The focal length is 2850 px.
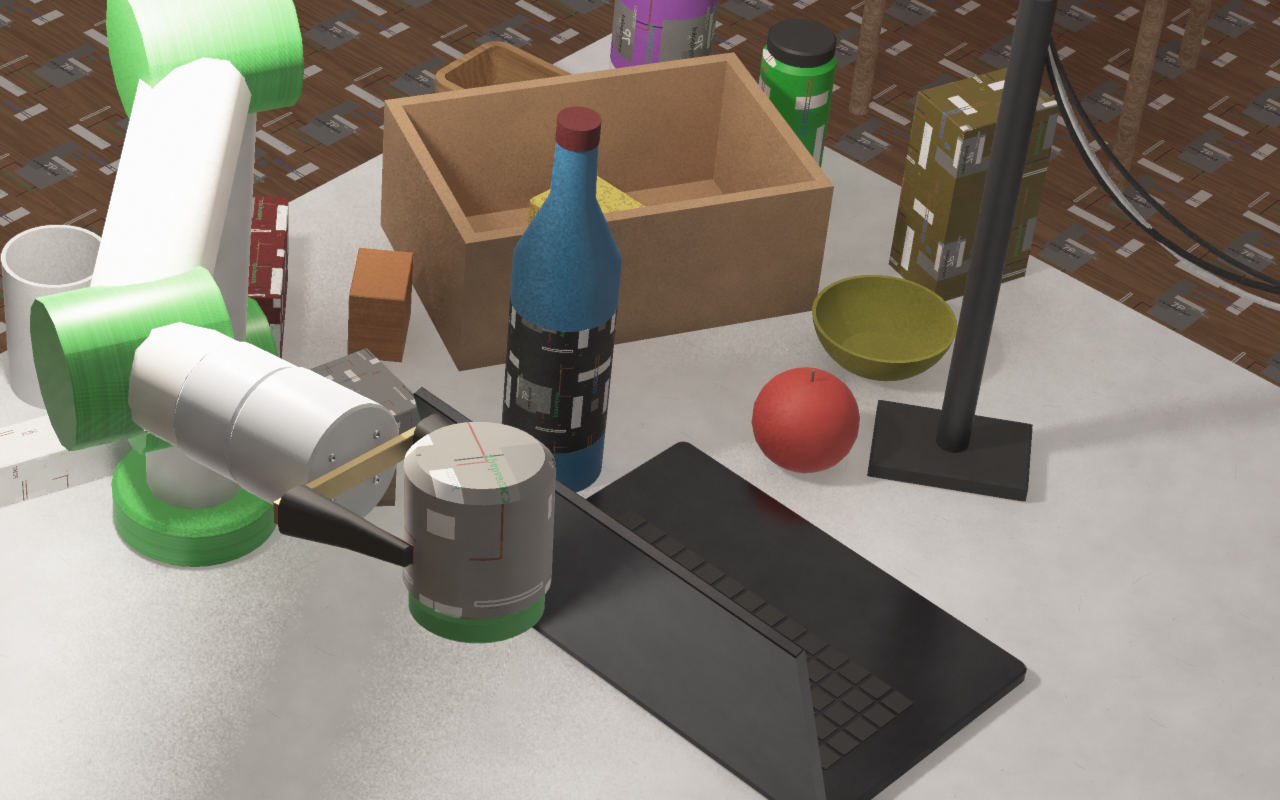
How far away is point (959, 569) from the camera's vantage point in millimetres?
2045

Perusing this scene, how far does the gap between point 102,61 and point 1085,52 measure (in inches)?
56.28

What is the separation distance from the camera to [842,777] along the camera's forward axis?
1.856m

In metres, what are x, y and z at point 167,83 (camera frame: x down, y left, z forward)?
(-0.188, 0.281, 1.695)

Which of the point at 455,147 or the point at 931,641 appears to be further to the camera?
the point at 455,147

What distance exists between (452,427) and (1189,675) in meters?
0.703

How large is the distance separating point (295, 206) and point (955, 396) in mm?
585

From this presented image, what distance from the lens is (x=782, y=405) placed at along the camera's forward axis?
2073mm

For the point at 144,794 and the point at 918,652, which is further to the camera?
the point at 918,652

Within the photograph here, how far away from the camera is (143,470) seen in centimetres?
200.2

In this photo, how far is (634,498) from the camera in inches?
81.02

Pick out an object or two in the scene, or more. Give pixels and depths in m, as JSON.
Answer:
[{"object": "bowl", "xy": [883, 326], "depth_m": 2.254}, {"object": "laptop", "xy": [735, 663], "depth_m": 1.739}]

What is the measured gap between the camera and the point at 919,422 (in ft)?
7.054

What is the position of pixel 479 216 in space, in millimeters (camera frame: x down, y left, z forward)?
(-150, 131, 2334)

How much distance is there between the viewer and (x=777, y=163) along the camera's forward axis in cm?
227.0

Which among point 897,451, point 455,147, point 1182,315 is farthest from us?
point 1182,315

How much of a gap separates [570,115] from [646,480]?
30.0 cm

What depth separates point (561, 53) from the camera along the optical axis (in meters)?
4.092
